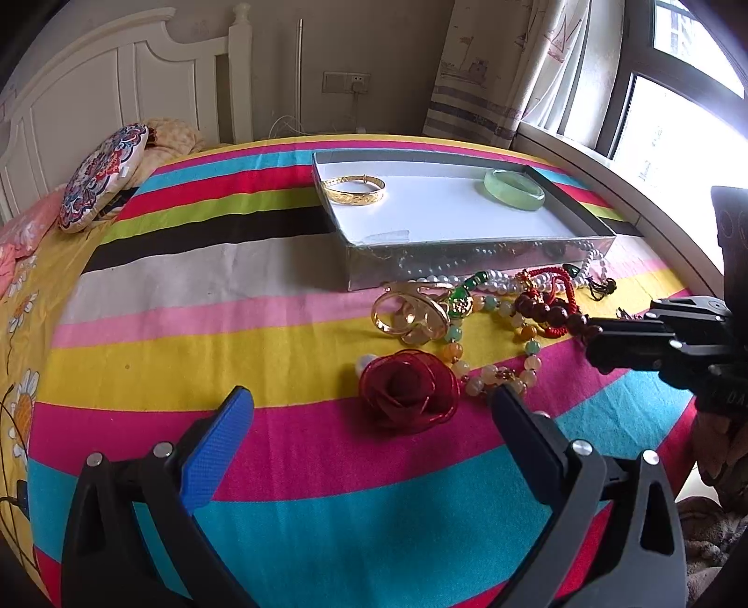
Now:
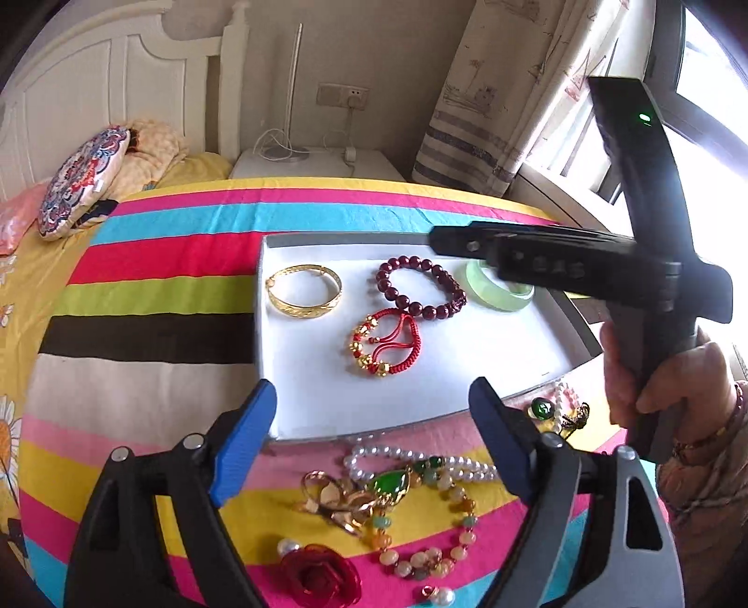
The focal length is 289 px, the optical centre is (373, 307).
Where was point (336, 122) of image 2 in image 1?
[343, 106]
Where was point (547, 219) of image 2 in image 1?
[550, 165]
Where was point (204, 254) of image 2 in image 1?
[255, 180]
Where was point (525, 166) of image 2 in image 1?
[523, 124]
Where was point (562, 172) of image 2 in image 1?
[558, 131]
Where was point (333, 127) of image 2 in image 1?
[340, 111]
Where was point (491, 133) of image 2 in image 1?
[489, 101]
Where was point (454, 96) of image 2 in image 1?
[451, 71]
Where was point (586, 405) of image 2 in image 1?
[611, 279]
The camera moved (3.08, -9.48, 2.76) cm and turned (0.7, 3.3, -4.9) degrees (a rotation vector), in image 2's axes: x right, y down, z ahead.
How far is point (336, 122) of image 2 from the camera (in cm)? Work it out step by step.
In image 1: (343, 106)
Lens distortion: too large to triangulate
Estimated depth ≈ 86.6 cm
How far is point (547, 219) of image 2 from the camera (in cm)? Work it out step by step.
In image 1: (550, 165)
Lens distortion: too large to triangulate
Estimated depth ≈ 49.2 cm
